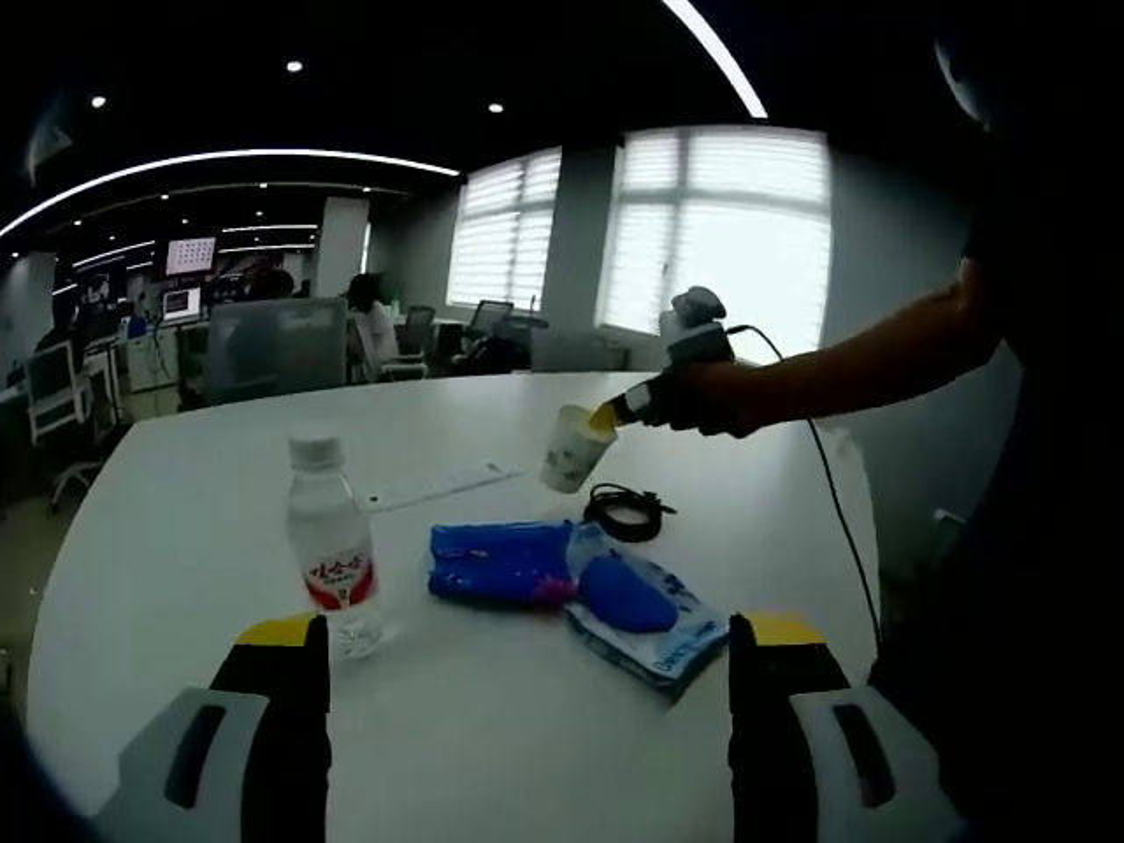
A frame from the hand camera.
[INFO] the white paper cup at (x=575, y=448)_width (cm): 6
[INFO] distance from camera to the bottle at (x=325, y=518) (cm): 19
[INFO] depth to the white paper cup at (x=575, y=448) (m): 0.40
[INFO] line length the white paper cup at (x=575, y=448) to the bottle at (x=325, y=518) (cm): 27
